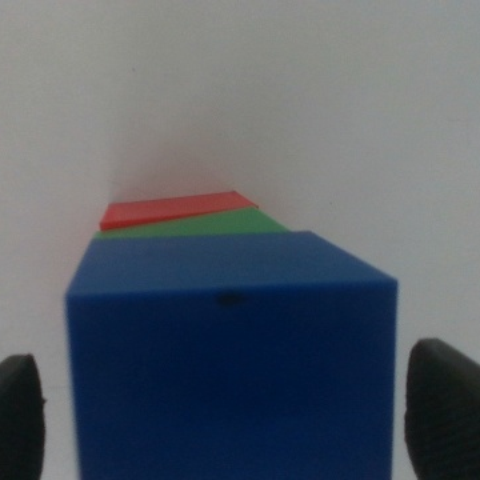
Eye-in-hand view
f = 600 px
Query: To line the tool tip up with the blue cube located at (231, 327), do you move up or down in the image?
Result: Up.
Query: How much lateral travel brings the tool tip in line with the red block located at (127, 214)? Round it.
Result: 3 cm left.
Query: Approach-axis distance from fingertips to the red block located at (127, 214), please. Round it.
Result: About 11 cm.
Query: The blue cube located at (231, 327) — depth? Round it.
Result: About 12 cm.
